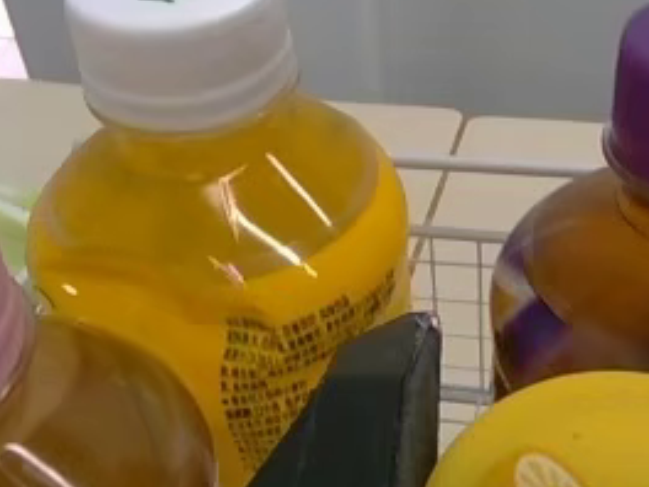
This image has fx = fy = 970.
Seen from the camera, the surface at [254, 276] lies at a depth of 15.3 cm.
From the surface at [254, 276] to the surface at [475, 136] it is 49.9 cm.
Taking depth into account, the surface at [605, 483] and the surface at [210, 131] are 9.4 cm apart.
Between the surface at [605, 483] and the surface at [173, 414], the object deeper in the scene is the surface at [173, 414].
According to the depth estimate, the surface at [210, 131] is 14.7 cm from the camera.
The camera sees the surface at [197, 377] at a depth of 15.7 cm.
